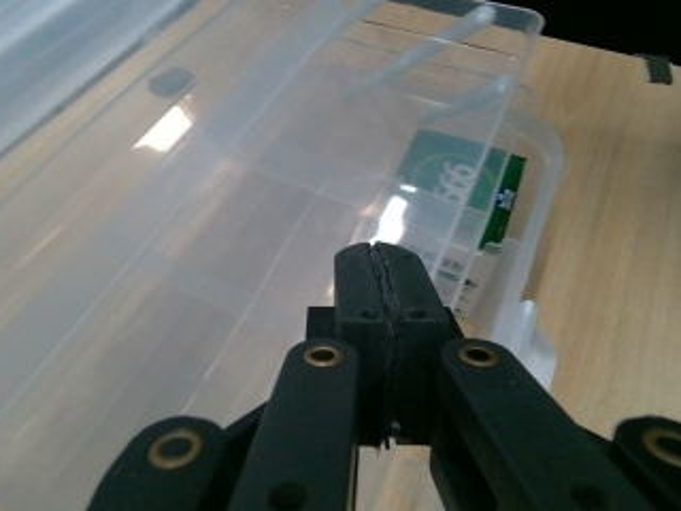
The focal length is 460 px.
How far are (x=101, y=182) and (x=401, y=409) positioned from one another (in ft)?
1.346

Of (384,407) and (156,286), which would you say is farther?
(156,286)

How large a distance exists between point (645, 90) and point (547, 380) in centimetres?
36.6

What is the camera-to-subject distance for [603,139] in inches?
16.76

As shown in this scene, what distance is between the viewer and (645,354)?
31.1cm

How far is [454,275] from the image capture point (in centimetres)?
28.9

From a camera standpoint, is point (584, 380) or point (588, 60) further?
point (588, 60)

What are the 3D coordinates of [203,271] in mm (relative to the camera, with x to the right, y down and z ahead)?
(-107, 12, 354)

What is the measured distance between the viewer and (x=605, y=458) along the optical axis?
53 millimetres

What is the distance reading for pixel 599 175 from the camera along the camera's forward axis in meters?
0.402

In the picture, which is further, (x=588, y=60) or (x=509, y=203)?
(x=588, y=60)

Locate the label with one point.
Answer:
(462, 182)

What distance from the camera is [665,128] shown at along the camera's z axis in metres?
0.432

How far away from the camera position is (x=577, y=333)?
12.63 inches

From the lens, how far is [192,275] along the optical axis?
35.2 centimetres

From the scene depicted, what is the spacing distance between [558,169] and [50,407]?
0.356 m

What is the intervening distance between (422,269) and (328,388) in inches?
1.78

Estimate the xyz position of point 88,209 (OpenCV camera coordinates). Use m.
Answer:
(-0.220, -0.040, 0.393)
